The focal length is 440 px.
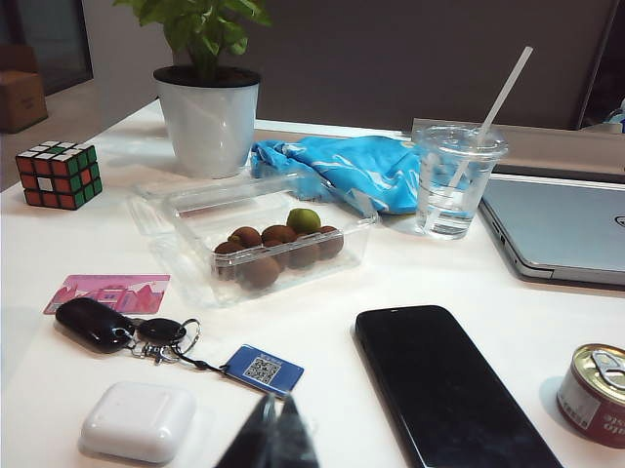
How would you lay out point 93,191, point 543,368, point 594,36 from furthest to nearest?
1. point 594,36
2. point 93,191
3. point 543,368

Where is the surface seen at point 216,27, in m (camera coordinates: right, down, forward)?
(-0.121, -0.241, 0.516)

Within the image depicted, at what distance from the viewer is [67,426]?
10.07 inches

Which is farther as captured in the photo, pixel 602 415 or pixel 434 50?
pixel 434 50

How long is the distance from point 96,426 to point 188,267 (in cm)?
18.5

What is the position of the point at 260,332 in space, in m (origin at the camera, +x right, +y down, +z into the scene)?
(-0.046, 0.075, 0.337)

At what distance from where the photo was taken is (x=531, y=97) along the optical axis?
749 mm

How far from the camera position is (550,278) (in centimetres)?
42.3

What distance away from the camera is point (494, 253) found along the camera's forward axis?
46.8 centimetres

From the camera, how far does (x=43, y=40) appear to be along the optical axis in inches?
118.76

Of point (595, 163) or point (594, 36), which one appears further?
point (595, 163)

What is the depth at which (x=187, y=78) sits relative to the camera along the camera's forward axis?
21.72 inches

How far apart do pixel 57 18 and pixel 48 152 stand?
3342 mm

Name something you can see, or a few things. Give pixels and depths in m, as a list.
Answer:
- white earbud case [139, 420]: 0.238 m
- black phone [443, 389]: 0.287 m

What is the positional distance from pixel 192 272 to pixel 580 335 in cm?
33.1

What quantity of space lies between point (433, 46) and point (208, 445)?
67.9 centimetres

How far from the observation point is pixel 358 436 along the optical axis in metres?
0.27

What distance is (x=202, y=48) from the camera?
52.7cm
